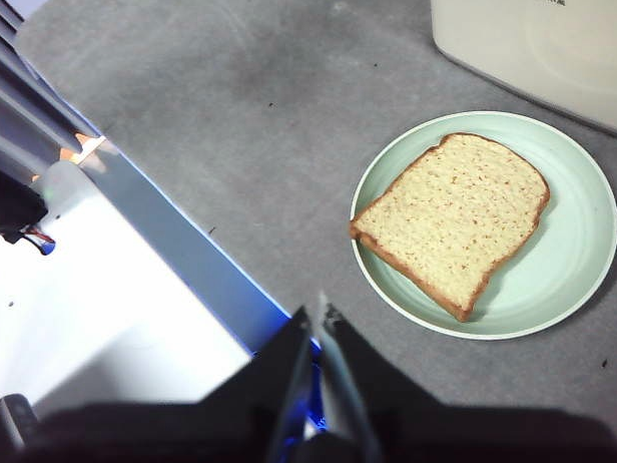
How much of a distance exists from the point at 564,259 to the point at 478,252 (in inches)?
2.62

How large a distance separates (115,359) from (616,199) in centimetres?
44.8

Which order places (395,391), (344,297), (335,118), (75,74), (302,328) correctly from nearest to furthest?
1. (395,391)
2. (302,328)
3. (344,297)
4. (335,118)
5. (75,74)

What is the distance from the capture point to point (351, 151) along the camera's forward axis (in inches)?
17.34

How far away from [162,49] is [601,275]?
21.54 inches

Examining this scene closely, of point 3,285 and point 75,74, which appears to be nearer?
point 3,285

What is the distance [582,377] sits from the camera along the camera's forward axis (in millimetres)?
311

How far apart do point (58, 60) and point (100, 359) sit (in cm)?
44.7

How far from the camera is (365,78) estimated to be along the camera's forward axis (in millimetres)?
473

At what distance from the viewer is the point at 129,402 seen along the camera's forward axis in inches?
15.70

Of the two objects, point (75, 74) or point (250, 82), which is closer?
point (250, 82)

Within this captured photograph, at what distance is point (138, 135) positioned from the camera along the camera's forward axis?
53.4 cm

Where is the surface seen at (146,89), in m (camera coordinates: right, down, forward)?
(-0.200, -0.175, 0.564)

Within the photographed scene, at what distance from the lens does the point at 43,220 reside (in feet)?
1.698

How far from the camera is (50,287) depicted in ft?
1.556

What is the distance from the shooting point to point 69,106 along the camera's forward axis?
597 mm

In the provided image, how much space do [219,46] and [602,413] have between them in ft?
1.748

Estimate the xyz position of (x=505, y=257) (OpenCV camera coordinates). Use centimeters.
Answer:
(14.8, 1.9, 33.7)

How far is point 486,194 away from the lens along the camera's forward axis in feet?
1.184

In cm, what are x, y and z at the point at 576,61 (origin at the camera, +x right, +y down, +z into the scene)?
(19.8, -12.6, 33.0)

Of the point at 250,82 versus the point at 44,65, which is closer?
the point at 250,82

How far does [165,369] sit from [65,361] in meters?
0.108

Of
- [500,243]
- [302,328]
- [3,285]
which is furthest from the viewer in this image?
[3,285]
